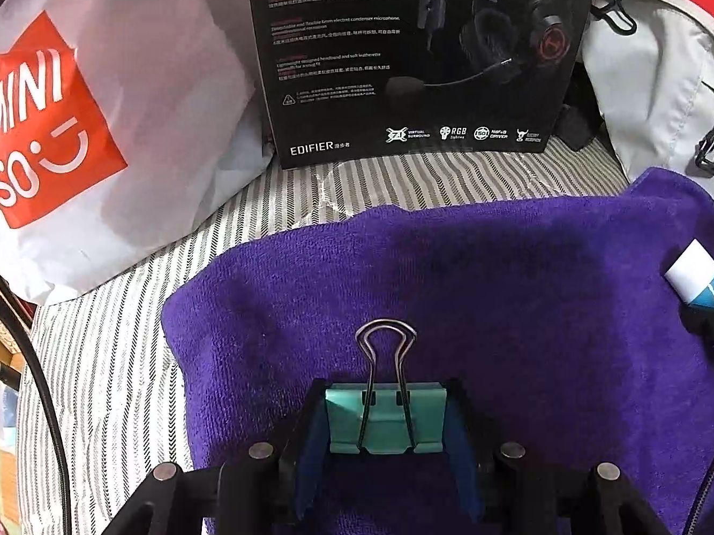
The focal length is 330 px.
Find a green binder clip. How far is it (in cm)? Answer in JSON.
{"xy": [377, 419], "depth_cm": 10.8}
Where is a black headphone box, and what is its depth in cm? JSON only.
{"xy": [395, 42], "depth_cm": 14.2}
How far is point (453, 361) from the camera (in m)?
0.134
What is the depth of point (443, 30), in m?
0.138
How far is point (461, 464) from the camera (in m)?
0.081
